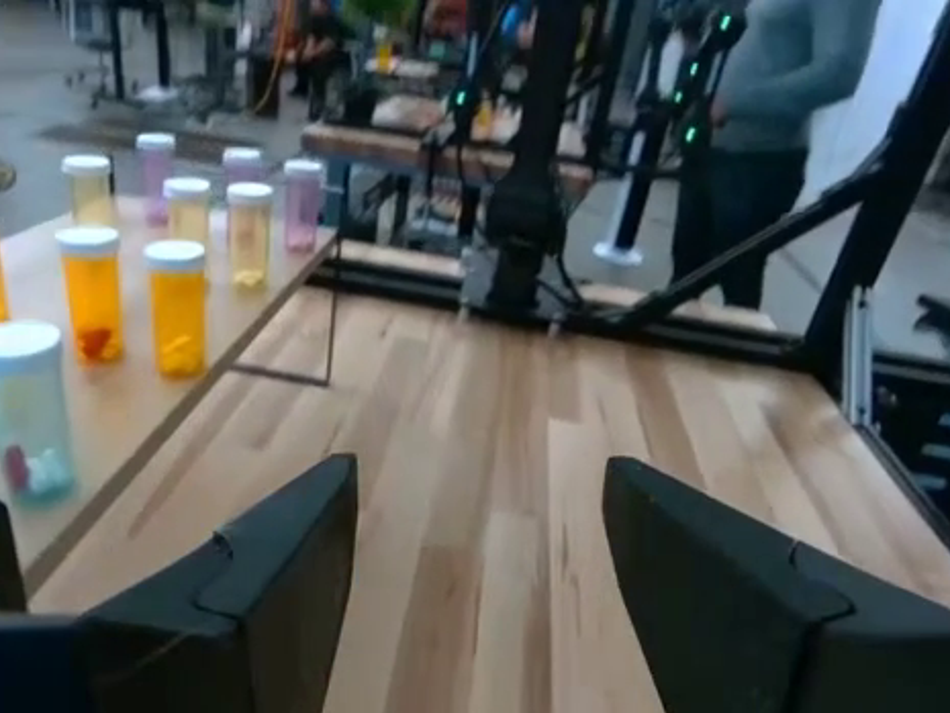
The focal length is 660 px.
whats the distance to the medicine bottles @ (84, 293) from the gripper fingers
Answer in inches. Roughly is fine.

Approximately 10 in.

